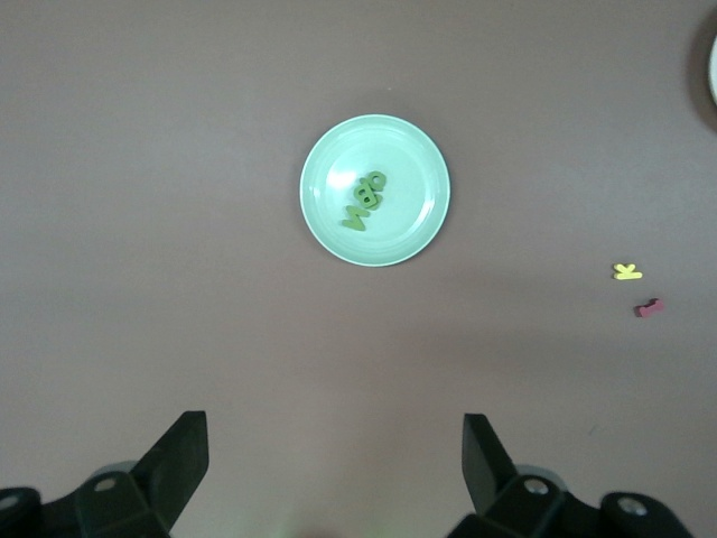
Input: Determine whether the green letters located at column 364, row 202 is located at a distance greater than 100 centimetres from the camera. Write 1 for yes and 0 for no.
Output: 0
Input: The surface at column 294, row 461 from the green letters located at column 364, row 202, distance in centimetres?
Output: Roughly 40.7 centimetres.
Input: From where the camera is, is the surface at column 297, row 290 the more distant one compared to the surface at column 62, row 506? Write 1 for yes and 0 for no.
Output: 1
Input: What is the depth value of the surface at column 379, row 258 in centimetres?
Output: Roughly 60.0 centimetres.
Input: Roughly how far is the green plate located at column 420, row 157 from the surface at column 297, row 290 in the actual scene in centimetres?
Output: Roughly 25.4 centimetres.
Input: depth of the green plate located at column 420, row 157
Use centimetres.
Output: Roughly 58.3 centimetres.
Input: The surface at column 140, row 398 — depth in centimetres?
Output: Roughly 66.4 centimetres.
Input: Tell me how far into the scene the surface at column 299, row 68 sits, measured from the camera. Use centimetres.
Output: Roughly 58.6 centimetres.
